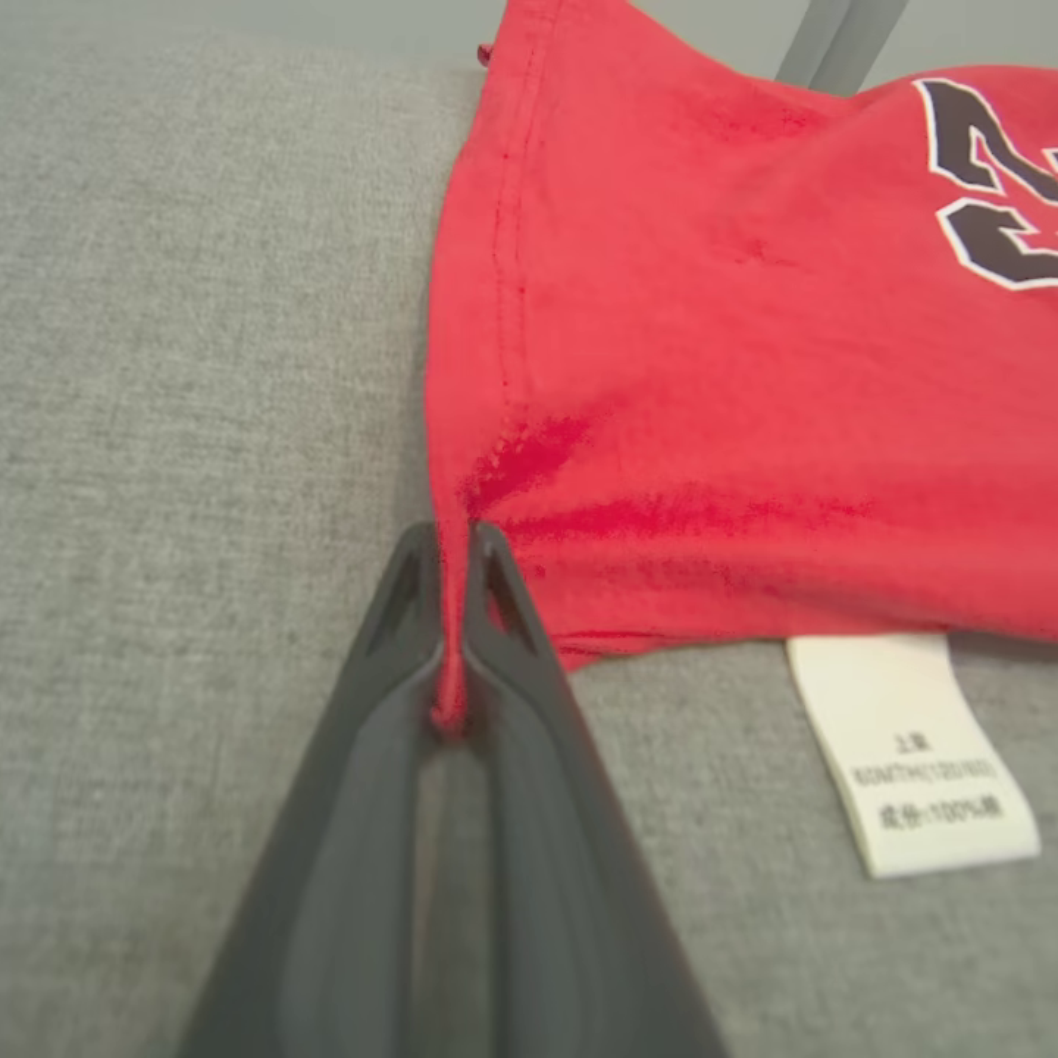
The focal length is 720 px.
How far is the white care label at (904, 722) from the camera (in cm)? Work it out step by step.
Physical span ≈ 3.2 cm
Edge pixels: (872, 636), (960, 869)
Span in the image = √((960 − 872)² + (869 − 636)²) = 249 px
Depth = focal length × physical span ÷ span in the image = 720 × 3.2 ÷ 249 = 9.3 cm
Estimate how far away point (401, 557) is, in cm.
9.3
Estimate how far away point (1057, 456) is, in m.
0.134
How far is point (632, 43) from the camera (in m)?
0.215
